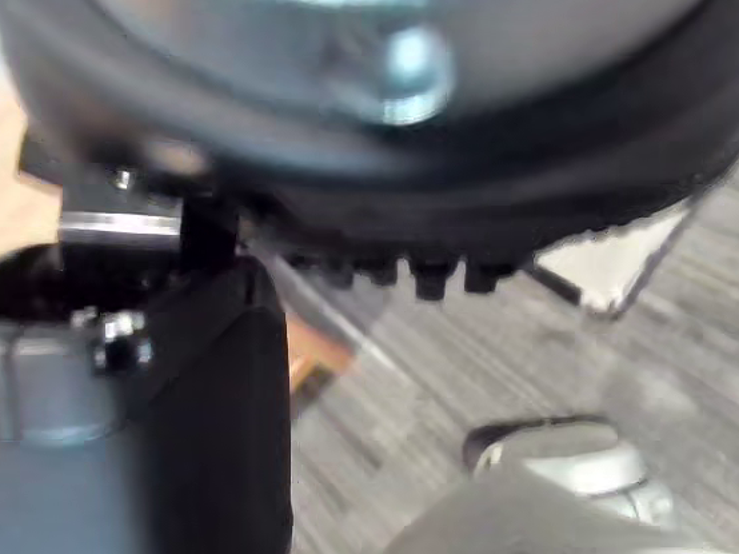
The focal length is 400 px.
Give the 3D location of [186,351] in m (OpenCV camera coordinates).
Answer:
(-0.024, 0.010, 0.053)

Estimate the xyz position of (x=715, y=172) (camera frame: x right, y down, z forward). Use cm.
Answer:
(5.5, -1.6, 6.4)

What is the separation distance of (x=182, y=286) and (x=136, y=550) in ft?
0.106

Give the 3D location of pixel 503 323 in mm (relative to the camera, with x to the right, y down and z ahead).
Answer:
(194, 68, 580)

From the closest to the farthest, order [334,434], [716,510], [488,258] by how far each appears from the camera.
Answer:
[488,258] → [716,510] → [334,434]

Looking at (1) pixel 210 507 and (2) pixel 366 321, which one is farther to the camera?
(2) pixel 366 321

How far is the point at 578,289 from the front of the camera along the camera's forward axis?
559 mm

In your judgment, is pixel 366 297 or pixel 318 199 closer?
pixel 318 199

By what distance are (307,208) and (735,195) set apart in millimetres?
684

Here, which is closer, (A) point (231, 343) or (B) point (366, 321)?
(A) point (231, 343)

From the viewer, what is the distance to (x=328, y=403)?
0.639 meters

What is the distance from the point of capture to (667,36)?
47 millimetres

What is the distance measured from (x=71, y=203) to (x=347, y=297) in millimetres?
622

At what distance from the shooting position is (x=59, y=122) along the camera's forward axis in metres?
0.055

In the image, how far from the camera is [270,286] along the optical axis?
0.231 ft

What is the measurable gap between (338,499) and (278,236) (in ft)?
2.047

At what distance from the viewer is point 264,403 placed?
0.215 feet

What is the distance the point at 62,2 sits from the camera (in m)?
0.046

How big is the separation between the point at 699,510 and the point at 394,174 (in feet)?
2.038

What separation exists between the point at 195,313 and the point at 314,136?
2.8cm

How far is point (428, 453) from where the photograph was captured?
56.7 cm

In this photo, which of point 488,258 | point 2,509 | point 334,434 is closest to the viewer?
point 2,509

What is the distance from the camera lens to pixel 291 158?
0.053m
